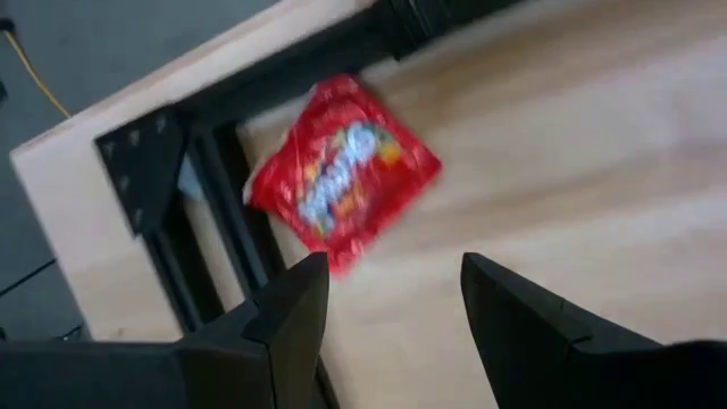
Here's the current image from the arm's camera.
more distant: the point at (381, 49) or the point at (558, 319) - the point at (381, 49)
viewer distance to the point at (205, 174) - 19.0 cm
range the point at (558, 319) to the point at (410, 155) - 11.3 cm
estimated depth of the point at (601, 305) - 16.8 cm
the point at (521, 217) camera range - 16.9 cm
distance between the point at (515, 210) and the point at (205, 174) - 15.5 cm
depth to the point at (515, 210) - 16.9 cm
